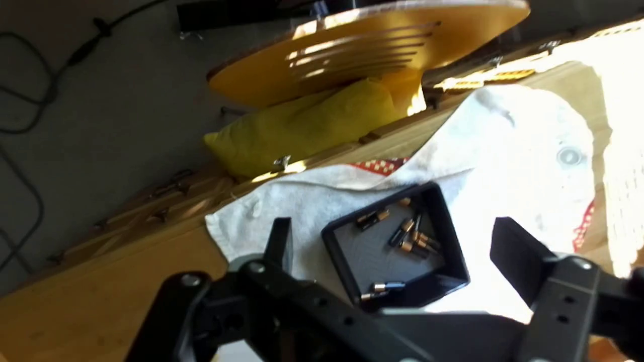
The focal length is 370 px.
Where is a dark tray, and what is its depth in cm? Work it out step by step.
Position in the image: (370, 263)
Edges: (340, 280), (454, 230)
Size in pixels = √((454 - 340)² + (280 - 230)²) = 124 px
Real size ≈ 16.9 cm
Depth = focal length × real size / size in pixels = 370 × 16.9 / 124 = 50.4 cm
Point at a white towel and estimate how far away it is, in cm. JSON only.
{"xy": [506, 156], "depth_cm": 52.5}
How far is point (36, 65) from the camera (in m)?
1.116
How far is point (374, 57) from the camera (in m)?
0.588
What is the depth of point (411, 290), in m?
0.547
